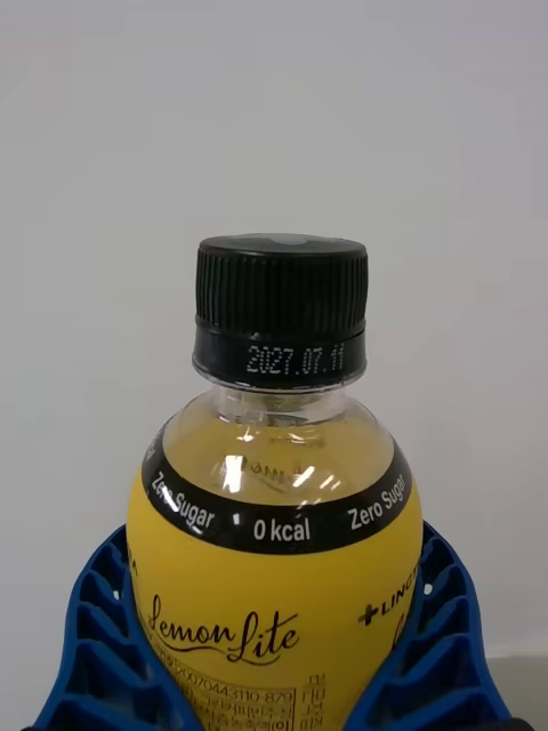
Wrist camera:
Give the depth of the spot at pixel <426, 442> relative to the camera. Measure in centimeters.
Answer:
28.0 centimeters.
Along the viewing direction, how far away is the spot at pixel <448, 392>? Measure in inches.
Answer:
10.7 inches.
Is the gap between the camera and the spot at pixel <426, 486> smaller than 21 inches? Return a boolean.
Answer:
True
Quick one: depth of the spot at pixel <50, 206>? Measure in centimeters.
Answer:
33.4 centimeters.
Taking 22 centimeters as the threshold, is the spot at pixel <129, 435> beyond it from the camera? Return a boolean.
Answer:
True
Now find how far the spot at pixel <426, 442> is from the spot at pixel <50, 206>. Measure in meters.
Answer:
0.317 meters.
